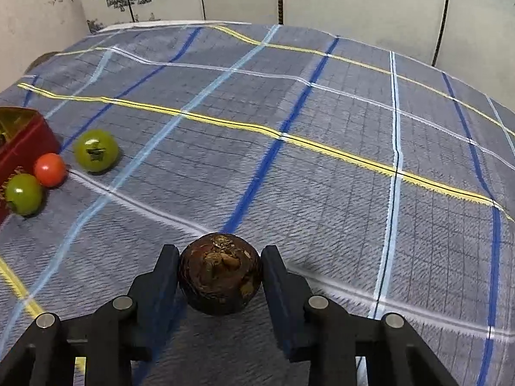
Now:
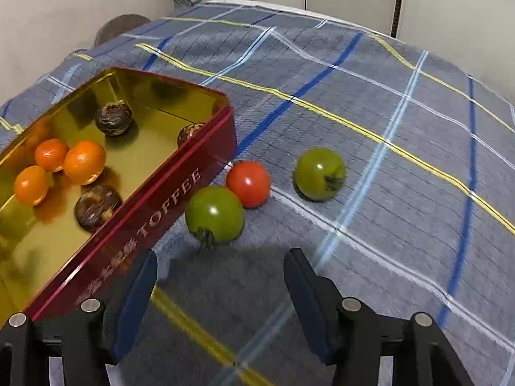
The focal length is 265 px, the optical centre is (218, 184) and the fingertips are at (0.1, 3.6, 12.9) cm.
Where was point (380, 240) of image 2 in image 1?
[145, 195]
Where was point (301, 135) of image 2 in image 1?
[106, 127]
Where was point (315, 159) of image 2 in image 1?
[86, 139]
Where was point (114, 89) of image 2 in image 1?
out of view
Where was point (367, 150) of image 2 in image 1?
[161, 124]
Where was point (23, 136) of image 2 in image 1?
out of view
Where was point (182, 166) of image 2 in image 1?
[3, 165]
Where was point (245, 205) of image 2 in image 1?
[46, 185]
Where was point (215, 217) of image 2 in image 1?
[19, 194]
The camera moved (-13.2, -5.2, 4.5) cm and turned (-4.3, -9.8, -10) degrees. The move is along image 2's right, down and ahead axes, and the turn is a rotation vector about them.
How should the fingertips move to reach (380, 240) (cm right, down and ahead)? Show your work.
Same point in image 1: (145, 195)
Lens distortion: too large to triangulate
Depth ≈ 15.4 cm
Right of the camera ≈ 11.1 cm
Down from the camera ≈ 3.8 cm
Offset = (right, down, depth) - fingertips = (11.1, 3.8, 15.4) - (0.1, 3.6, 12.9) = (11.0, 0.2, 2.5) cm
Between the fingers? no
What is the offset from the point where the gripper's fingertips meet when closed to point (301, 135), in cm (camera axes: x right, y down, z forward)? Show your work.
Same point in image 1: (106, 127)
Lens distortion: too large to triangulate
Depth ≈ 22.3 cm
Right of the camera ≈ 7.3 cm
Down from the camera ≈ -4.3 cm
Offset = (right, down, depth) - fingertips = (7.3, -4.3, 22.3) - (0.1, 3.6, 12.9) = (7.2, -7.9, 9.4) cm
Between the fingers? no
